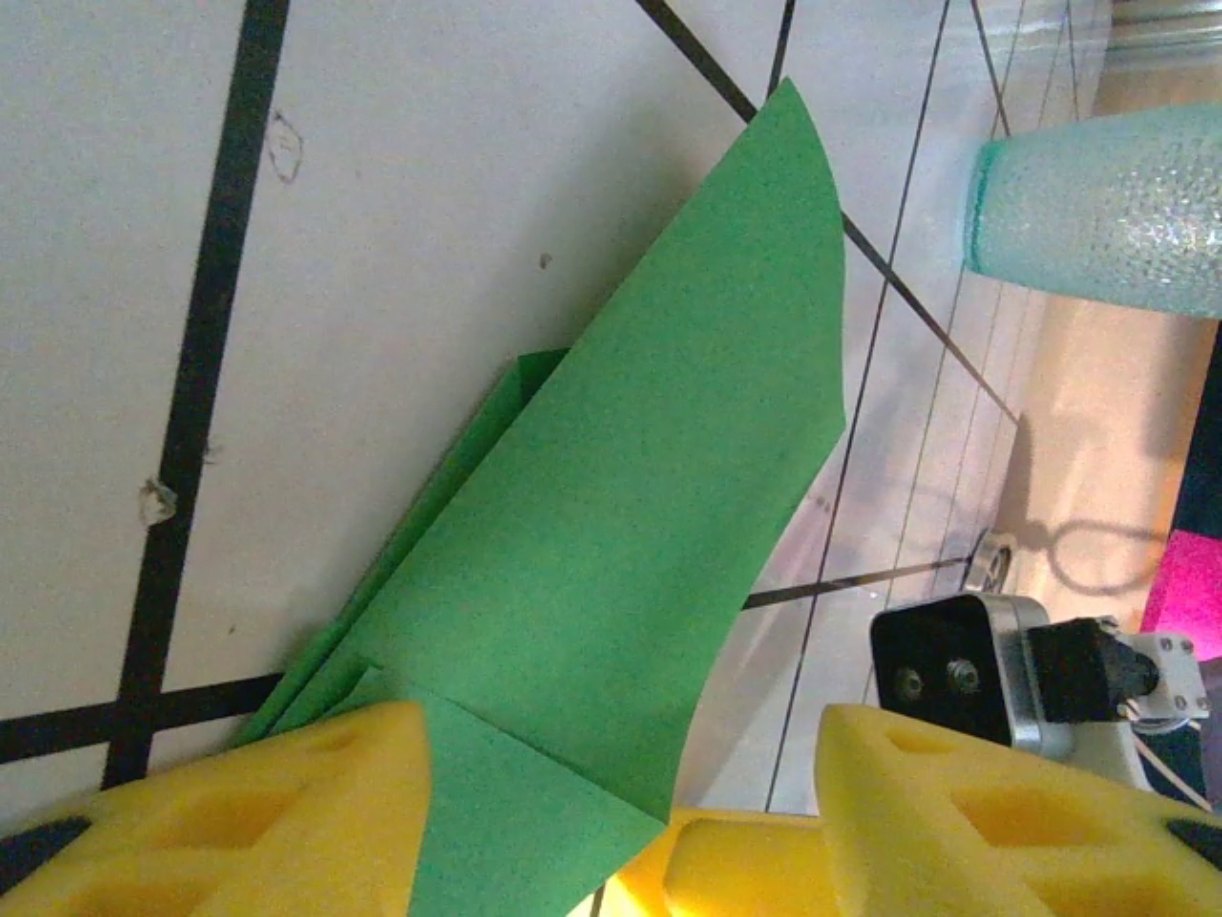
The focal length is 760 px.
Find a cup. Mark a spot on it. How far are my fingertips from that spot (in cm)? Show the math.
Where the fingertips would meet: at (618, 738), depth ≈ 9.4 cm
Cup: at (1108, 191), depth ≈ 26.4 cm
Forward = object depth - fingertip depth = 26.4 - 9.4 = 17.0 cm
Right of the fingertips ≈ 17.5 cm
Down from the fingertips ≈ -13.0 cm
Distance = sqrt(forward^2 + right^2 + down^2) = sqrt(17.0^2 + 17.5^2 + (-13.0)^2) = 27.6 cm
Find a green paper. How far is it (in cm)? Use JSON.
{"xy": [631, 516], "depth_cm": 12.4}
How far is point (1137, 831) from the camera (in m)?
0.062
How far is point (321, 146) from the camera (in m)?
0.075
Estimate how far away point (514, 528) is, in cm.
10.2
